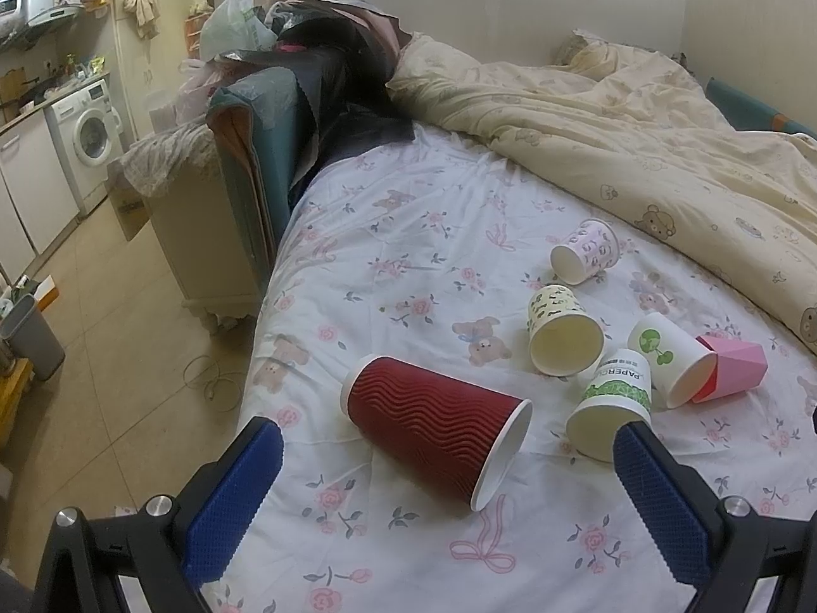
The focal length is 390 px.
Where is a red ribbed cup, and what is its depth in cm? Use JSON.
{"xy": [432, 430], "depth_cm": 24.0}
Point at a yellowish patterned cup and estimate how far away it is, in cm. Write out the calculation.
Position in the image: (562, 329)
Opposite edges: (530, 357), (585, 310)
Span in the image = sqrt((585 - 530)^2 + (357 - 310)^2) = 72 px
True span ≈ 6.5 cm
Distance from the camera = focal length * true span / span in the image = 390 * 6.5 / 72 = 35.2 cm
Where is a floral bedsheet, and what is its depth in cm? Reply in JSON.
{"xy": [420, 259], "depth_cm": 46.8}
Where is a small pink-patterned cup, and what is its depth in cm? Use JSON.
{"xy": [588, 253], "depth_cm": 43.4}
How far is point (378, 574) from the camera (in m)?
0.215
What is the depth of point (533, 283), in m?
0.460
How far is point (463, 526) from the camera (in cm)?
25.0
